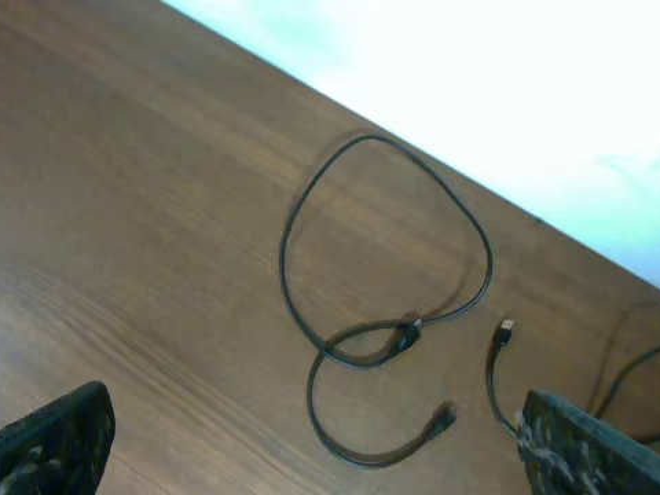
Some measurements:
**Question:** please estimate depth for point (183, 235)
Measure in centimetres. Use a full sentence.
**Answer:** In this image, the depth of point (183, 235) is roughly 51.6 centimetres.

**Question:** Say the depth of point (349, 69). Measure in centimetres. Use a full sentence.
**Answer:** The distance between the camera and point (349, 69) comes out to 55.0 centimetres.

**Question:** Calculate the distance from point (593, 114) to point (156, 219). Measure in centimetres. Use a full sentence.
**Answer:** Taking depth into account, point (593, 114) and point (156, 219) are 47.6 centimetres apart.

